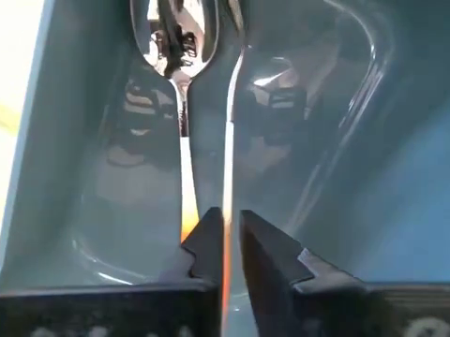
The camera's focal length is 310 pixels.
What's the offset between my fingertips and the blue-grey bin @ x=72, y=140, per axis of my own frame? Left by 0.069 m, up by 0.022 m, forward by 0.030 m
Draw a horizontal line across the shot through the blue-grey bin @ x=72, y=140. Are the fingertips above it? No
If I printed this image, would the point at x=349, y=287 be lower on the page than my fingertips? Yes
